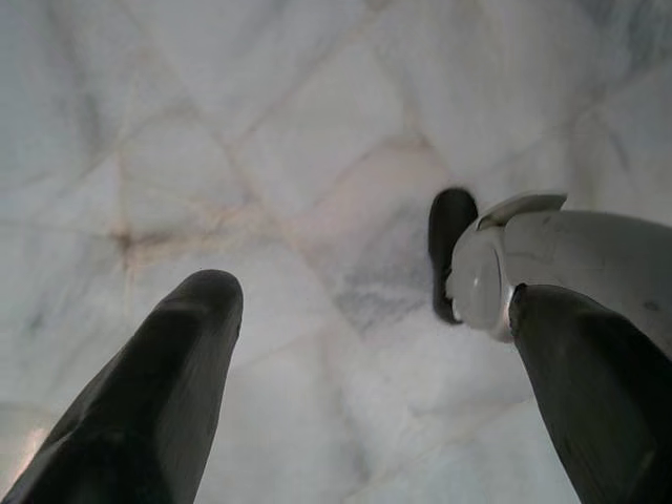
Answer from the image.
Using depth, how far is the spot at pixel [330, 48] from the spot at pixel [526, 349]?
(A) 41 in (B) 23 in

(B) 23 in

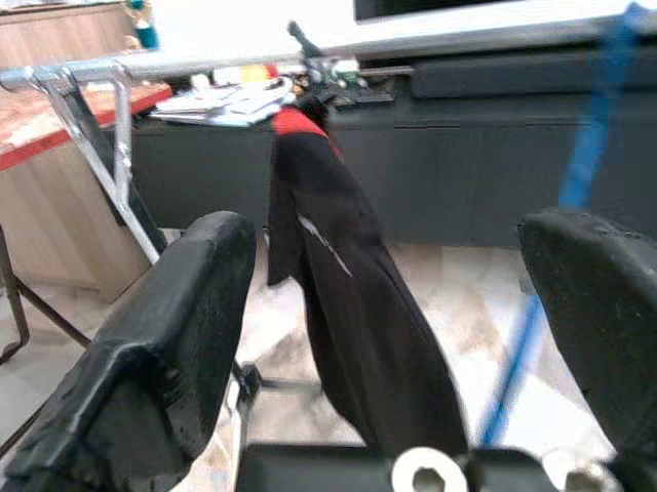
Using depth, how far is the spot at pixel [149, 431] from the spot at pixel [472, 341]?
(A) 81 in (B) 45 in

(B) 45 in

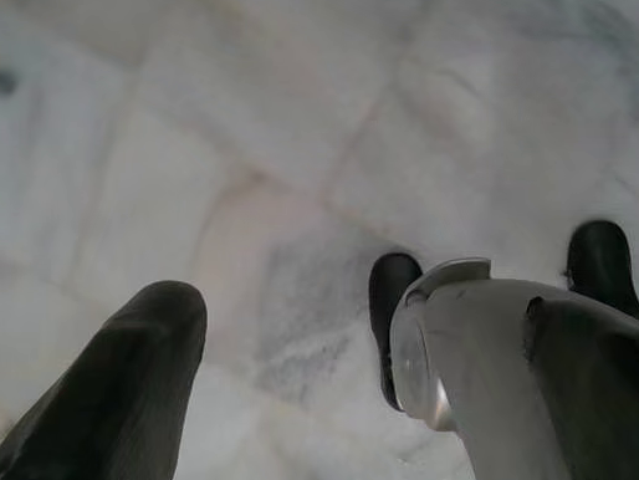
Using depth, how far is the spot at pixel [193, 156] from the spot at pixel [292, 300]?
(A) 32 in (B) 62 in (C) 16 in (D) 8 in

(D) 8 in

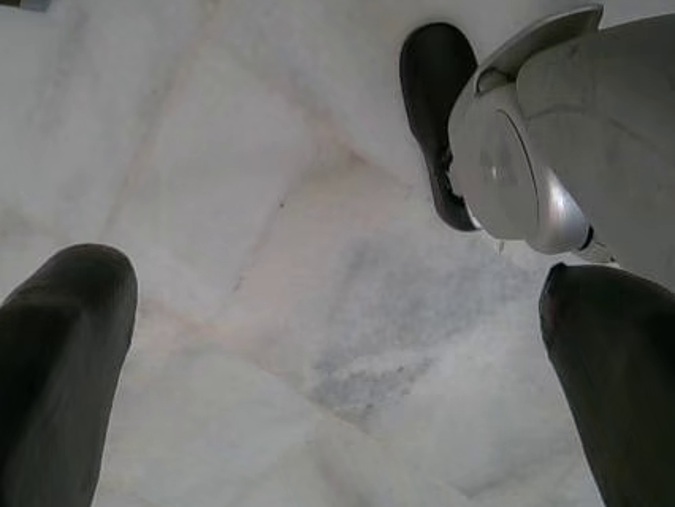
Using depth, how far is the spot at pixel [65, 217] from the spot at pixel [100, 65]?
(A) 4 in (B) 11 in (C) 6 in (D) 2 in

(C) 6 in

